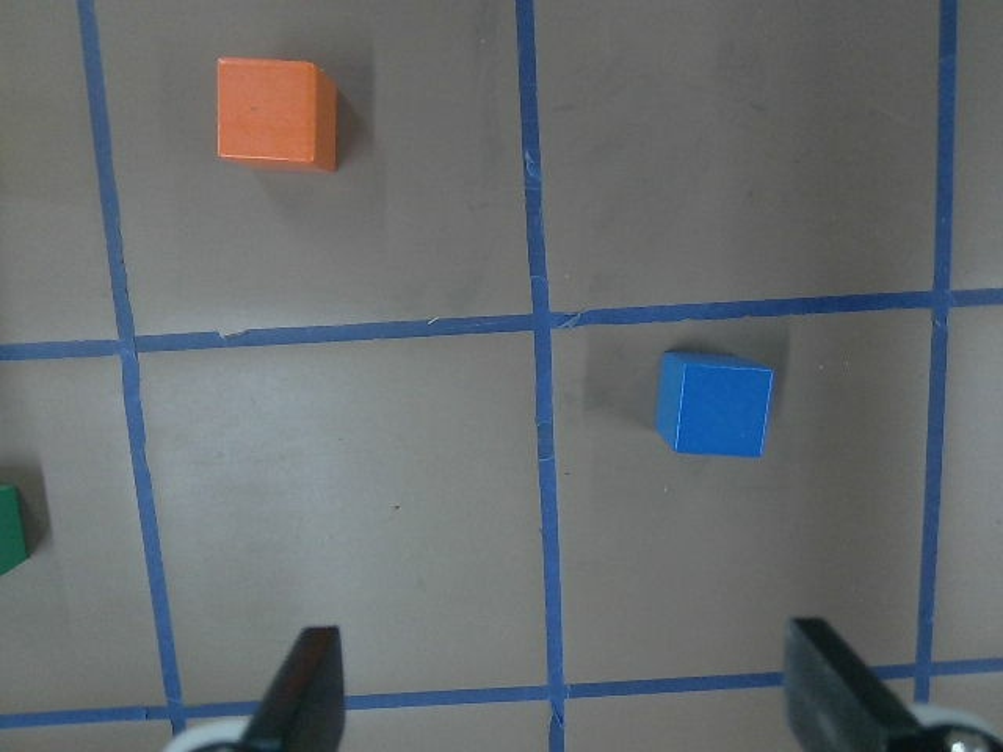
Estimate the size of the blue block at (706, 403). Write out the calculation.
Actual span ≈ 6.0 cm
Edges: (659, 400), (768, 409)
Span in pixels = sqrt((768 - 659)^2 + (409 - 400)^2) = 109 px
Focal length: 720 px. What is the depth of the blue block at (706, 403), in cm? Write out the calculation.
Depth = focal length * actual span / span in pixels = 720 * 6.0 / 109 = 39.6 cm
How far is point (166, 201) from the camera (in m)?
0.41
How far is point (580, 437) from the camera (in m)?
0.44
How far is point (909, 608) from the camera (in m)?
0.46
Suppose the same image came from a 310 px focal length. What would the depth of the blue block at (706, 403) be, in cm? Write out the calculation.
Depth = focal length * actual span / span in pixels = 310 * 6.0 / 109 = 17.1 cm
